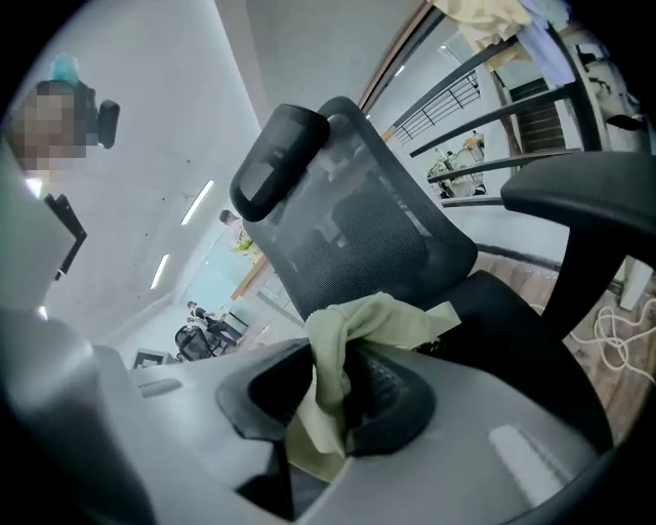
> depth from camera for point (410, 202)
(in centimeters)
26.8
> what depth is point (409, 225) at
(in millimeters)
280
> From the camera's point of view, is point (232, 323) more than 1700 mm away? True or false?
true
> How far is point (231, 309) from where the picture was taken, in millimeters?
4172
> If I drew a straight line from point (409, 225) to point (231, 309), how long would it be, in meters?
5.204
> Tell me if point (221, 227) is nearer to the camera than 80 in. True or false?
false
